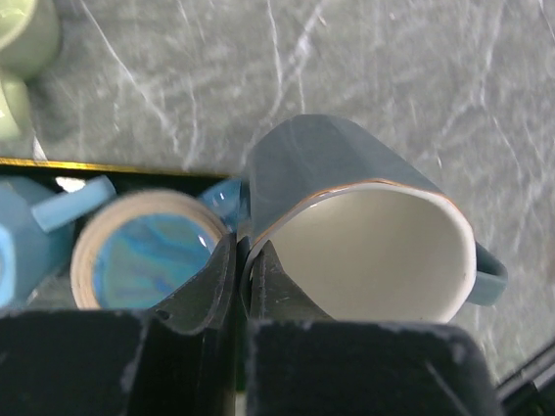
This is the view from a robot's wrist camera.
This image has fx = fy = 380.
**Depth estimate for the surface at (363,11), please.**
35.7 cm.

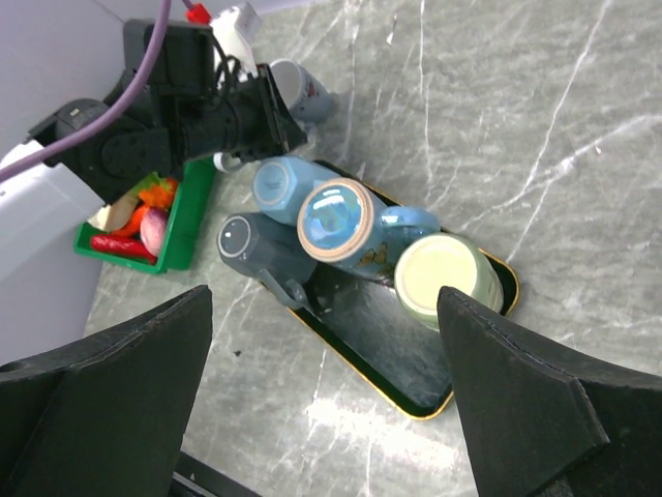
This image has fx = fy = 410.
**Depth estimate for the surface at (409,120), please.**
51.0 cm.

